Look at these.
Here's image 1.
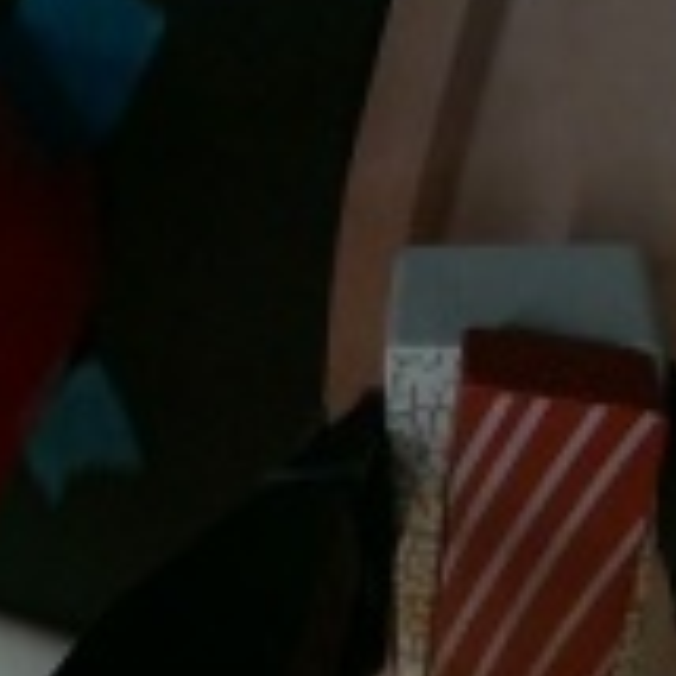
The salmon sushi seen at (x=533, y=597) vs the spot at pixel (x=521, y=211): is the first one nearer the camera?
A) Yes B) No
A) Yes

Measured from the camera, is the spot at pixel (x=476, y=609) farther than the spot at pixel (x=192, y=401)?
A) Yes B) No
B) No

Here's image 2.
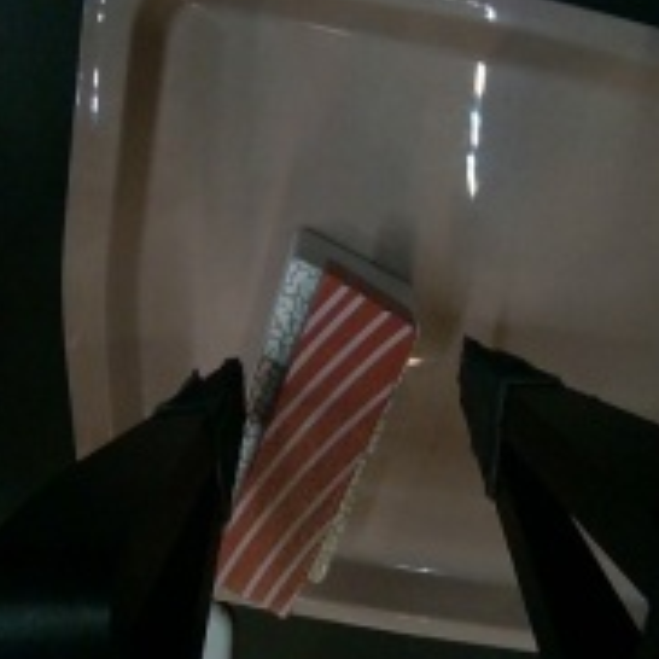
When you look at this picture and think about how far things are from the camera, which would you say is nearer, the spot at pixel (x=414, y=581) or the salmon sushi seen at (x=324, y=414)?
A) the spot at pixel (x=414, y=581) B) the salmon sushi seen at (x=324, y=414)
B) the salmon sushi seen at (x=324, y=414)

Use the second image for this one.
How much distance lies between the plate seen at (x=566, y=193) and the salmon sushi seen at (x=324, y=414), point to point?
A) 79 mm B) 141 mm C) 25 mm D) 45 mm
A) 79 mm

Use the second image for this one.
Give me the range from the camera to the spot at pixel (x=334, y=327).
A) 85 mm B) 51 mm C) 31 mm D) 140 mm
D) 140 mm

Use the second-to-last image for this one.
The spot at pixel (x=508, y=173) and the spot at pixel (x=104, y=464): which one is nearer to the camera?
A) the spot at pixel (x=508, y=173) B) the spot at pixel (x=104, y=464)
A) the spot at pixel (x=508, y=173)

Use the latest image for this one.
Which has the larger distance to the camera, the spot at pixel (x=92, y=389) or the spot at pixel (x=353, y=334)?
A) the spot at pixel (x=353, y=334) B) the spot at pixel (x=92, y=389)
B) the spot at pixel (x=92, y=389)

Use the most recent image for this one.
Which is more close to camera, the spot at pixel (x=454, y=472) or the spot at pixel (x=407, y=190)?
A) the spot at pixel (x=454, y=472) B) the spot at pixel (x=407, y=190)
B) the spot at pixel (x=407, y=190)

